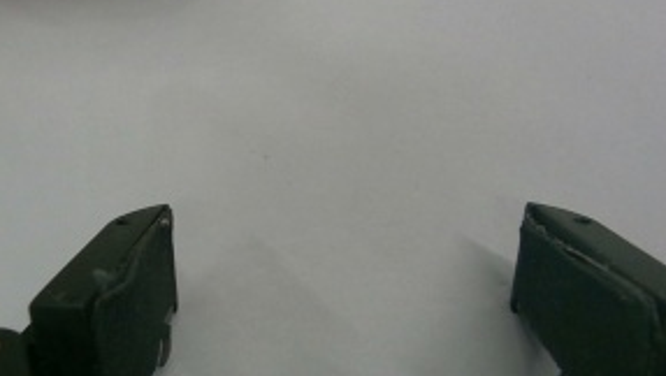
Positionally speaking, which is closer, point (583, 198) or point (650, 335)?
point (650, 335)

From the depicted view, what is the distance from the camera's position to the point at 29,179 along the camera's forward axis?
0.109 m

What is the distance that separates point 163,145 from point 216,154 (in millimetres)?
13

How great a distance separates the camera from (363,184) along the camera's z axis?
0.356 ft

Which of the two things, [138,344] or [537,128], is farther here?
[537,128]

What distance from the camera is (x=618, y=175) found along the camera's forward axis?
4.93 inches

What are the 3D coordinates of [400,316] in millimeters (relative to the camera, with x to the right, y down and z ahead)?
(12, 24, 93)

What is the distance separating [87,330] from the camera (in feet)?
0.195

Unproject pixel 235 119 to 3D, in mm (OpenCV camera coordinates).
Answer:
(-24, -16, 121)

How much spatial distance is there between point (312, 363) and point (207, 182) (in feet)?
0.146

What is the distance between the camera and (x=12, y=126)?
12.0 centimetres

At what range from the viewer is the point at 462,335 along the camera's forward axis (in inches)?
3.61

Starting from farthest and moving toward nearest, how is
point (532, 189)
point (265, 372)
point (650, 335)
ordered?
point (532, 189)
point (265, 372)
point (650, 335)

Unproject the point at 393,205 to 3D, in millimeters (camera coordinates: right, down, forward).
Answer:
(12, 4, 105)

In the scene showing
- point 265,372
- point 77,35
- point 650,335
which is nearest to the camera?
point 650,335

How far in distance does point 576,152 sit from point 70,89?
130 mm

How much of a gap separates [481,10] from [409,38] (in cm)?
2.7

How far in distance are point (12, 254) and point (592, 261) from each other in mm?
104

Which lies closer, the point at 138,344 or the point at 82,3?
the point at 138,344

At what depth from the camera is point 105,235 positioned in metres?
0.079

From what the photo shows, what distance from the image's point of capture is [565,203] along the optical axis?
0.107 m

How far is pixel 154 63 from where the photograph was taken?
134mm

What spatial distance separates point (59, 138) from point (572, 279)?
0.366ft
